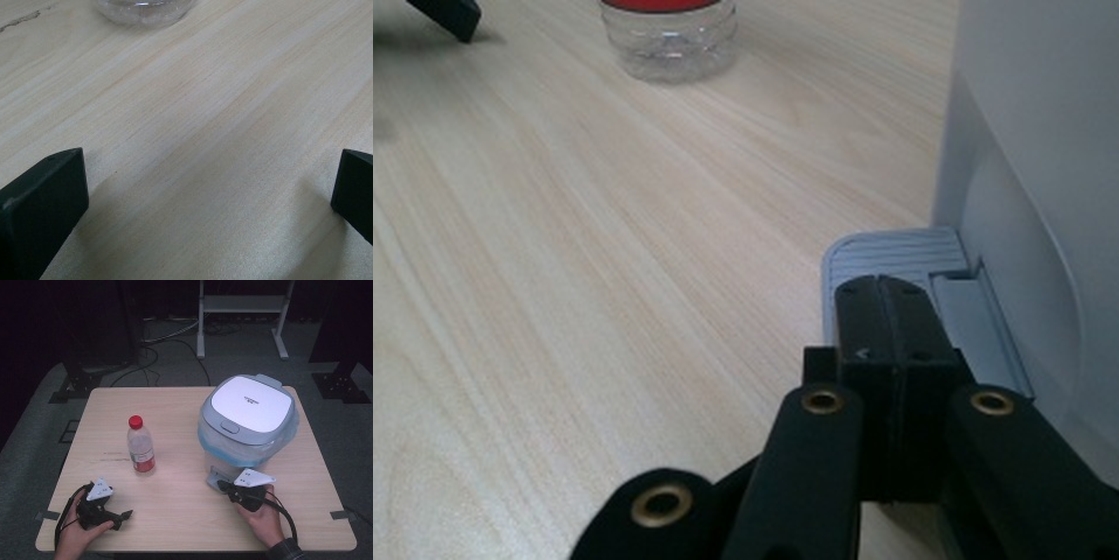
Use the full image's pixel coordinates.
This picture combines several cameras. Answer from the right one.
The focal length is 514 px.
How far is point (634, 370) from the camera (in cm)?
14.2
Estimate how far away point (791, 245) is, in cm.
17.6
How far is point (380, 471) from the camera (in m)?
0.122
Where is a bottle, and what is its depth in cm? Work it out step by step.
Pixel: (671, 36)
Opposite edges: (611, 41), (729, 41)
Span in pixels = 729 - 611 = 118 px
Physical span: about 5.6 cm
Depth = focal length * physical span / span in pixels = 514 * 5.6 / 118 = 24.4 cm
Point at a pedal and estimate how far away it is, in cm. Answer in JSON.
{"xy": [857, 250], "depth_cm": 12.0}
